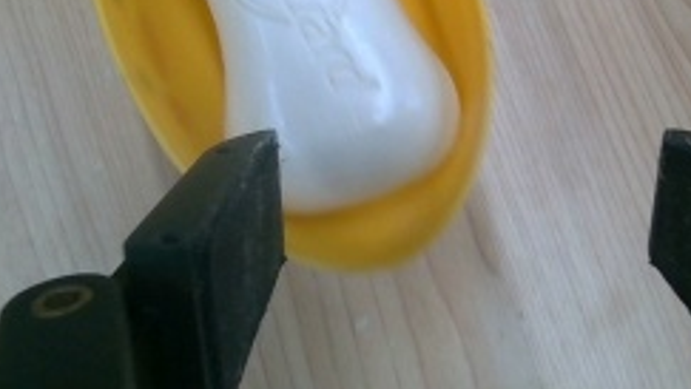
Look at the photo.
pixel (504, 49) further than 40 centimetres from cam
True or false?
False
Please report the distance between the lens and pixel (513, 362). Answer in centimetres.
17.5 centimetres
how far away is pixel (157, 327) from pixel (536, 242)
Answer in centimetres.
12.9 centimetres
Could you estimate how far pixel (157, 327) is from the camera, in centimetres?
7.1 centimetres
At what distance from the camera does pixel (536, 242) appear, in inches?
6.9 inches
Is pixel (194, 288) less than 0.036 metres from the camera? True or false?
False
